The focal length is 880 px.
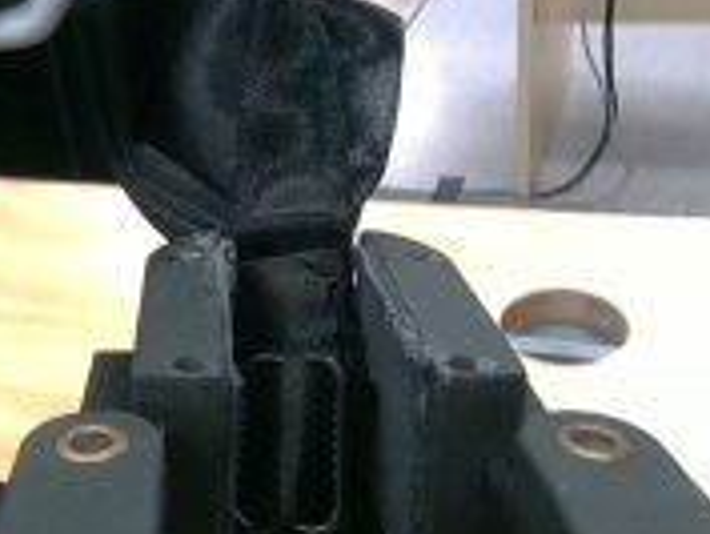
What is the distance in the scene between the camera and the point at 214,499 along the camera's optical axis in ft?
0.251

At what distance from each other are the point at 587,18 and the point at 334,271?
139.9 centimetres

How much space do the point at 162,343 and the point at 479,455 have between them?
0.030 meters

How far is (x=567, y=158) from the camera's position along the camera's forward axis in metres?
1.715

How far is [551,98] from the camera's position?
1628mm

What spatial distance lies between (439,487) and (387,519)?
1.0 centimetres

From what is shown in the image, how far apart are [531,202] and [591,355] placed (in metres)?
1.280

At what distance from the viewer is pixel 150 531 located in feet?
0.196

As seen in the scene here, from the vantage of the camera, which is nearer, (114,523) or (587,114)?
(114,523)

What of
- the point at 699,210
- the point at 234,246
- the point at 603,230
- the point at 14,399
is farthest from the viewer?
the point at 699,210

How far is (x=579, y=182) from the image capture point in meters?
1.654

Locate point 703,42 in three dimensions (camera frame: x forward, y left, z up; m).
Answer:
(2.057, -0.757, 0.498)

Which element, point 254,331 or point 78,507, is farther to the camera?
point 254,331

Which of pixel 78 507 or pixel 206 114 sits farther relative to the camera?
pixel 206 114

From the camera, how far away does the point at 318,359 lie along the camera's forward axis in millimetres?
95

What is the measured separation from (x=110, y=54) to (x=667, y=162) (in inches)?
65.96

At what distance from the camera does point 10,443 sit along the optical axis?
34.0cm

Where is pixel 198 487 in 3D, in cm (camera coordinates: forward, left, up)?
(7.6, 1.4, -1.9)

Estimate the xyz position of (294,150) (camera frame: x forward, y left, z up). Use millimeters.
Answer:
(113, 8, 15)

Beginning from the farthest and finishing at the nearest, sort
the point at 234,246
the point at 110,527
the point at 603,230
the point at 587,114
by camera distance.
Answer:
the point at 587,114 → the point at 603,230 → the point at 234,246 → the point at 110,527

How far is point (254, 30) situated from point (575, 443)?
0.227ft

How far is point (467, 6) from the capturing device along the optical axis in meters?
2.375

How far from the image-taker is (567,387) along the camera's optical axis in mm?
343
